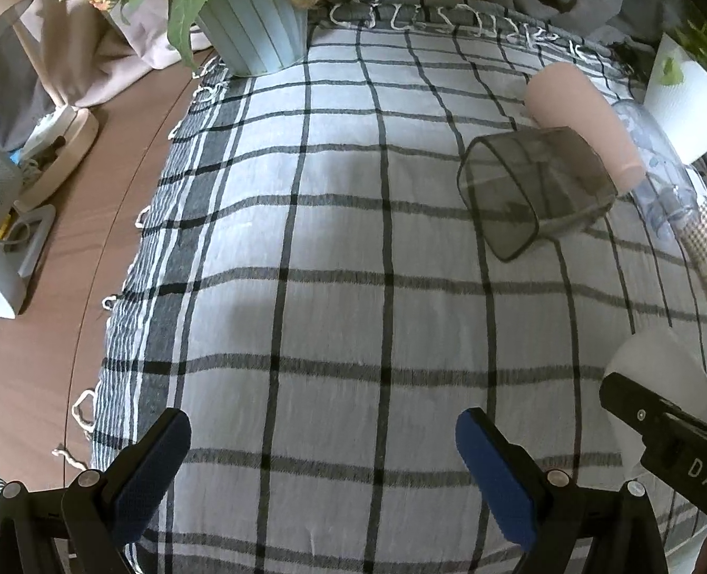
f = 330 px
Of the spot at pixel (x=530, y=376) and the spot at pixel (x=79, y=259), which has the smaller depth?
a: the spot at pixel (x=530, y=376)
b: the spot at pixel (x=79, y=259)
a
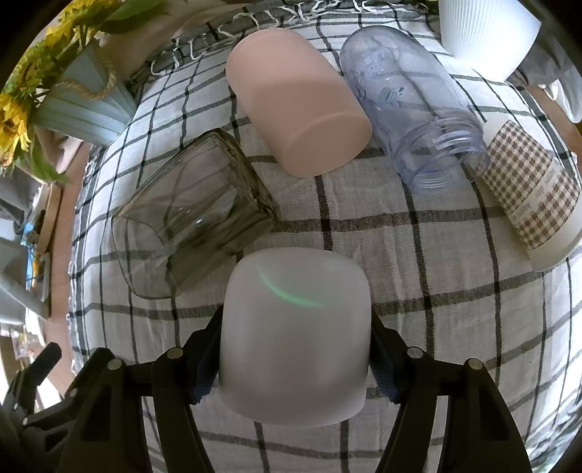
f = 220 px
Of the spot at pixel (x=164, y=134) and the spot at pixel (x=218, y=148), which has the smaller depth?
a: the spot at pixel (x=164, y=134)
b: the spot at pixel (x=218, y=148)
b
